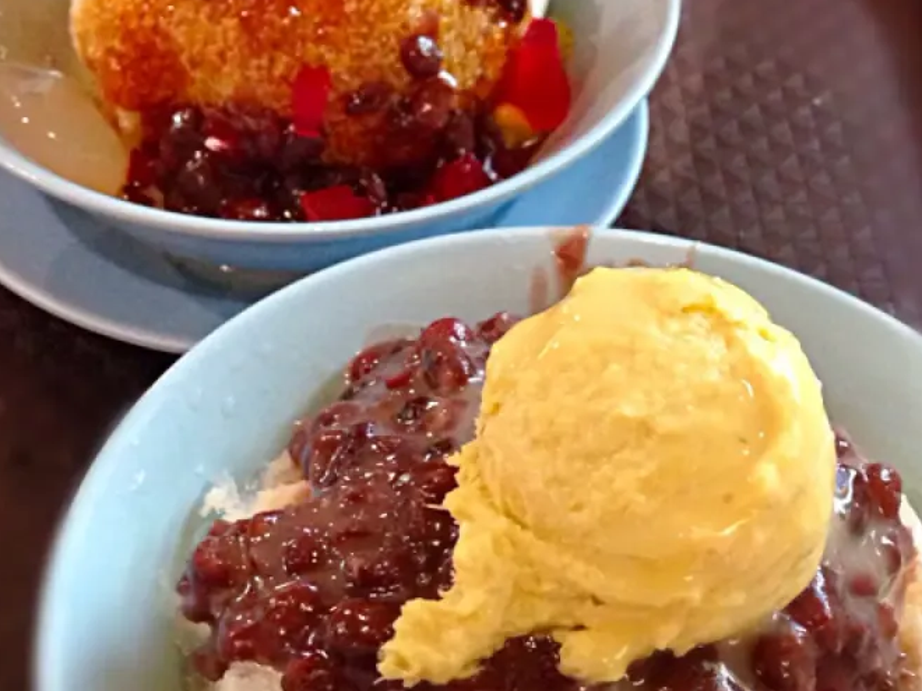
- What does the yellow ice cream scoop at <630, 483> measure across? [inches] Tell me briefly.
- Around 2.0 in, I'd say.
- Measure the yellow ice cream scoop at <630, 483> to the translucent jelly piece at <55, 126>, straight line. [inches] Tell me briefly.
- I get 7.3 in.
- Say the depth of the translucent jelly piece at <55, 126>. [inches] Tell me briefly.
- About 16.1 in from the camera.
